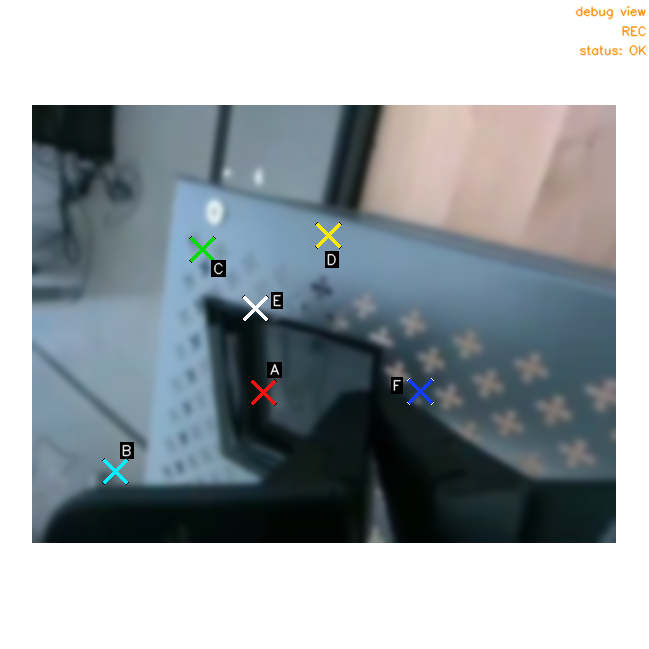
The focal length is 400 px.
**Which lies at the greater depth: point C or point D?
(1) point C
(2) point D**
1

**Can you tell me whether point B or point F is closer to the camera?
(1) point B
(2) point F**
2

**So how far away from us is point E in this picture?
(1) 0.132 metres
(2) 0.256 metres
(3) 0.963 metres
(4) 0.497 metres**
1

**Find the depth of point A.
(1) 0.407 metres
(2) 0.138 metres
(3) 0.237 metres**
2

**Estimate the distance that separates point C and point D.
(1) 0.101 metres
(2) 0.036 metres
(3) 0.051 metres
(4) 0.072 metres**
3

